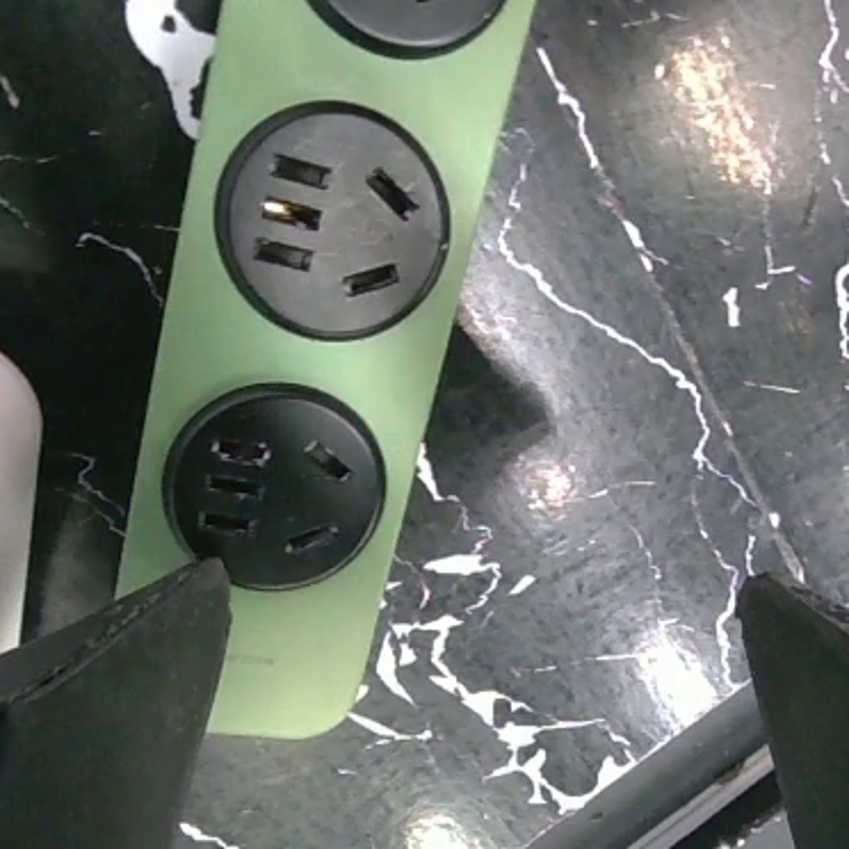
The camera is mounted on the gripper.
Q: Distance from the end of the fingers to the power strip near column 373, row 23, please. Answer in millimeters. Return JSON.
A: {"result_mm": 88}
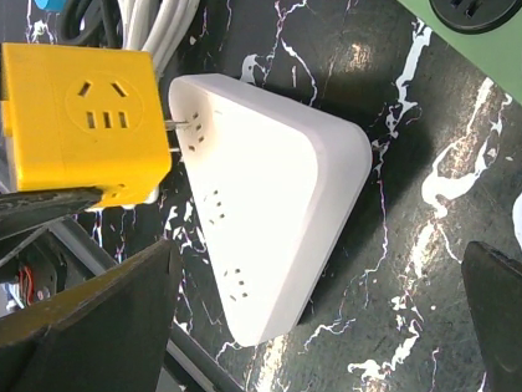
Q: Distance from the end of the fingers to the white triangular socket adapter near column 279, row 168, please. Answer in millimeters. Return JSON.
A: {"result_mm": 63}
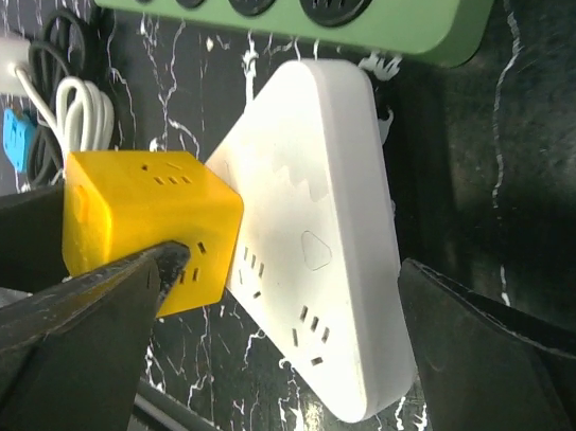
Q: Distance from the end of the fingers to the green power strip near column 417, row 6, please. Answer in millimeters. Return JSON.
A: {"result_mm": 100}
